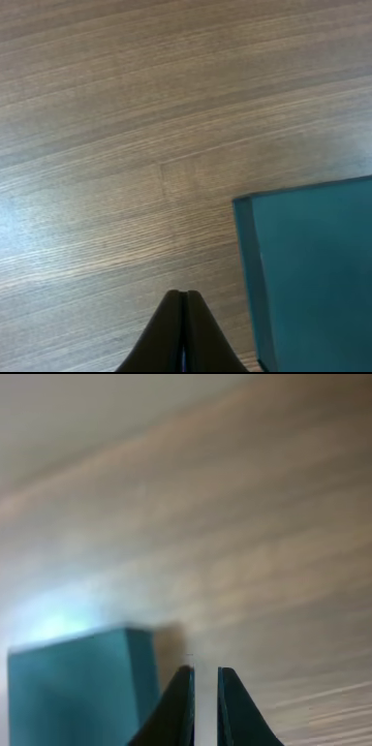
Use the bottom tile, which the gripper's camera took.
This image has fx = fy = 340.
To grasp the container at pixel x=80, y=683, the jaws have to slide left.
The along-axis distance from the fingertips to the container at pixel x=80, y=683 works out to 26.3 cm.
